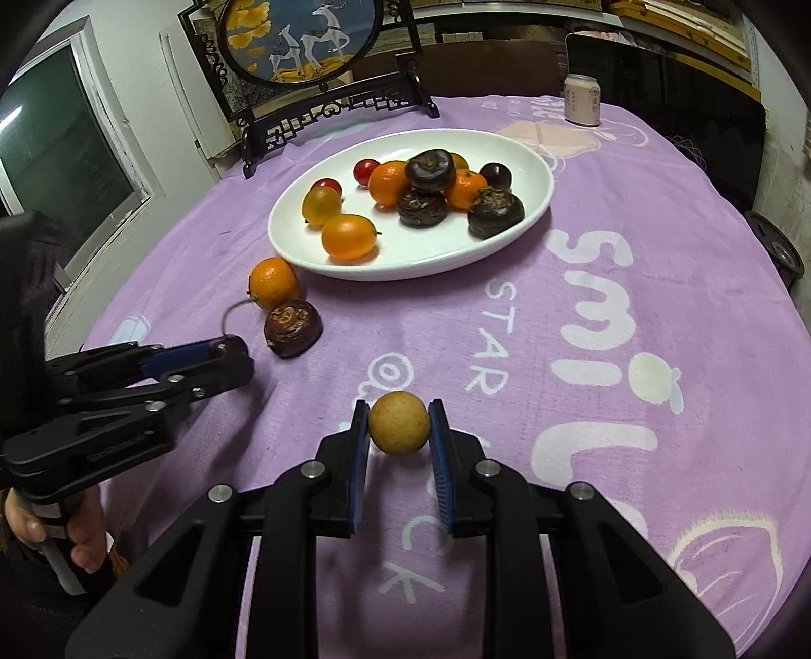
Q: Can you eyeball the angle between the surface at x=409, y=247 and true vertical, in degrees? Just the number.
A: 89
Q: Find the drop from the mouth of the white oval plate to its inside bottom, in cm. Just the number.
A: 2.8
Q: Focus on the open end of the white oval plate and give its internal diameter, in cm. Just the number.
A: 24.8
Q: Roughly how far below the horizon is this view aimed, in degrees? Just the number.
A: 51
